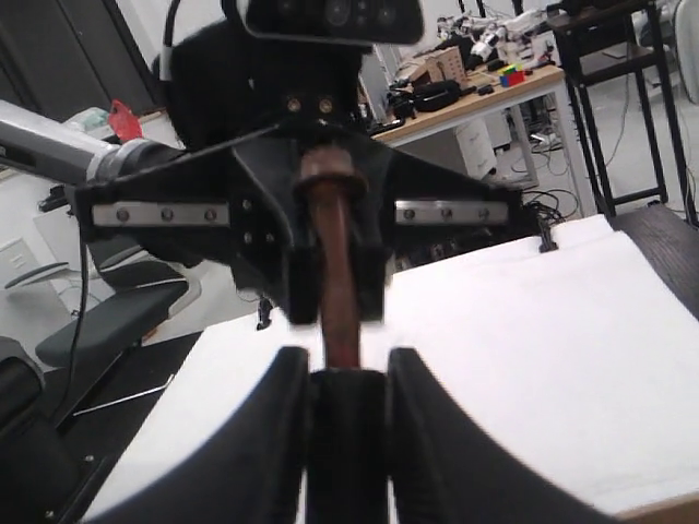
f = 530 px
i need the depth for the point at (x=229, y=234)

approx. 20.4 cm

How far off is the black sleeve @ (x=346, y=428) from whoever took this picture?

approx. 10.4 cm

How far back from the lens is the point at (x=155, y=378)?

approx. 75.5 cm

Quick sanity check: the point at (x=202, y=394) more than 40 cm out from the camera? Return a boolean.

true

